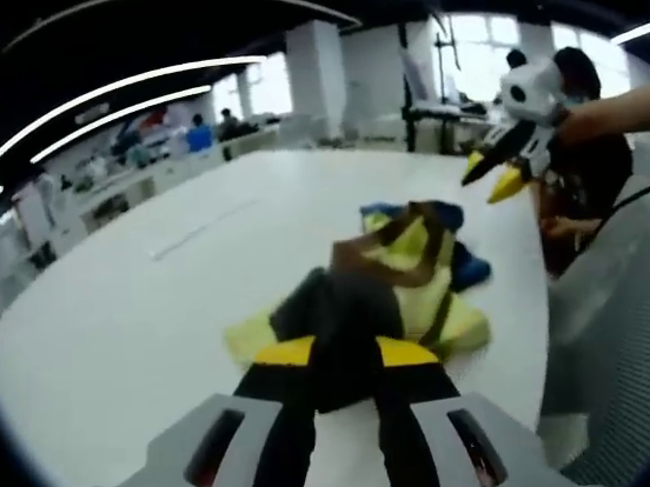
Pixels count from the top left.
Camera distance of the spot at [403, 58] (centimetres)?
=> ~71.9 centimetres
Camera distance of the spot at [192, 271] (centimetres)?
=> ~34.2 centimetres
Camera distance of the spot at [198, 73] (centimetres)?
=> ~444.4 centimetres
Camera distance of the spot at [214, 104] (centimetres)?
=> ~540.3 centimetres
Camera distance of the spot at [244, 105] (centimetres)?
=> ~511.6 centimetres
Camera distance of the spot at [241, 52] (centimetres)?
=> ~404.8 centimetres
